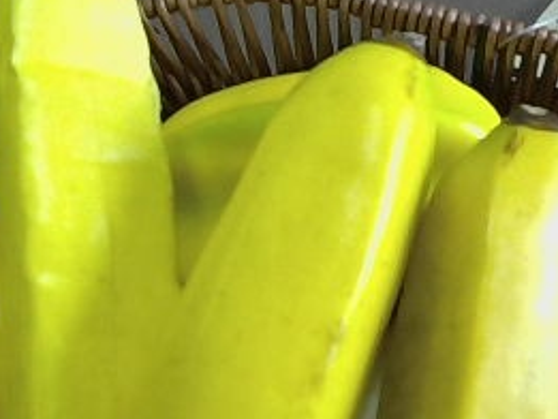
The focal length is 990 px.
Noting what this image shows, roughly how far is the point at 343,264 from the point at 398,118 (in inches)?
1.32

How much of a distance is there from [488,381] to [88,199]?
93 mm

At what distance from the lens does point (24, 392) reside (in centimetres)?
20.8

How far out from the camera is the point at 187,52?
0.938ft

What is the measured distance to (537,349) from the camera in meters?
0.178

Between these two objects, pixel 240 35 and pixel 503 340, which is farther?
pixel 240 35

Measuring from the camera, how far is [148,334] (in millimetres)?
213

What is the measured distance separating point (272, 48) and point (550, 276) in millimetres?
132

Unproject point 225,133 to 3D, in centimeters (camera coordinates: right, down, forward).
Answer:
(-1.2, -1.8, 23.9)

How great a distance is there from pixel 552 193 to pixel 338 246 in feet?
0.142

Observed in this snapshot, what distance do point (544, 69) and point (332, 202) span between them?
97 mm

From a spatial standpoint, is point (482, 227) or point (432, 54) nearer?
point (482, 227)

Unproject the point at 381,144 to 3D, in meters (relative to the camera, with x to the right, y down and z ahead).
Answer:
(0.020, -0.013, 0.197)

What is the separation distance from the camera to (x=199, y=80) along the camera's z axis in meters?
0.292

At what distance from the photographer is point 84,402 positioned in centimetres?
20.7

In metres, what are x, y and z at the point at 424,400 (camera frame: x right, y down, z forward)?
(0.027, 0.036, 0.184)

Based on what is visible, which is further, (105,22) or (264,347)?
(105,22)

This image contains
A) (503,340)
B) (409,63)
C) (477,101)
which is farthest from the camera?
(477,101)

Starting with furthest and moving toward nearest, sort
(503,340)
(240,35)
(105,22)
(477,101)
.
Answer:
(240,35), (477,101), (105,22), (503,340)

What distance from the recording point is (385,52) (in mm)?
210

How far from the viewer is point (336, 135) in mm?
199

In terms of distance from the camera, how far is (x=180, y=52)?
286mm

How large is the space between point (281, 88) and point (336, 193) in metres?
0.067
